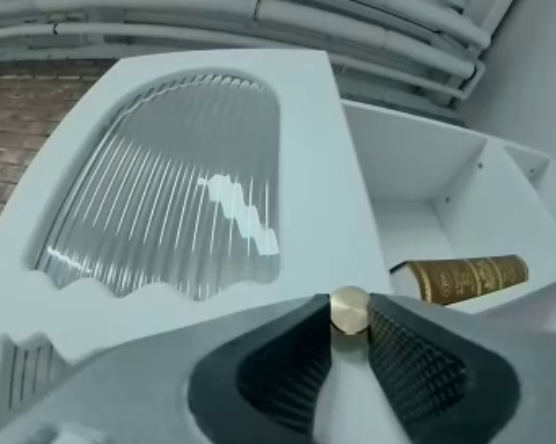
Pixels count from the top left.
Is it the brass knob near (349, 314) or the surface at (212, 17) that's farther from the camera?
The surface at (212, 17).

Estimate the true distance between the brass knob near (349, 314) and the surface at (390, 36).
Approximately 100.8 cm.

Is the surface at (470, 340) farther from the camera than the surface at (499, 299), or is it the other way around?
The surface at (499, 299).

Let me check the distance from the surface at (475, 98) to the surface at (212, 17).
Approximately 135.1 cm.

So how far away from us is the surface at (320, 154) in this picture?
Approximately 17.3 cm.

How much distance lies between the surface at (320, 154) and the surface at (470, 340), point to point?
Approximately 14.7 cm.

